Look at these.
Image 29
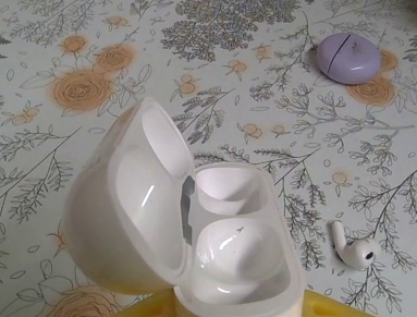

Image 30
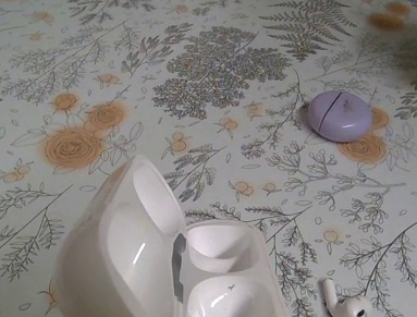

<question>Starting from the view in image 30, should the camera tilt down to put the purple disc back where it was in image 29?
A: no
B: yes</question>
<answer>B</answer>
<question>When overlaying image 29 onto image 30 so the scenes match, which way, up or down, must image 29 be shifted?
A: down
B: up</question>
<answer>A</answer>
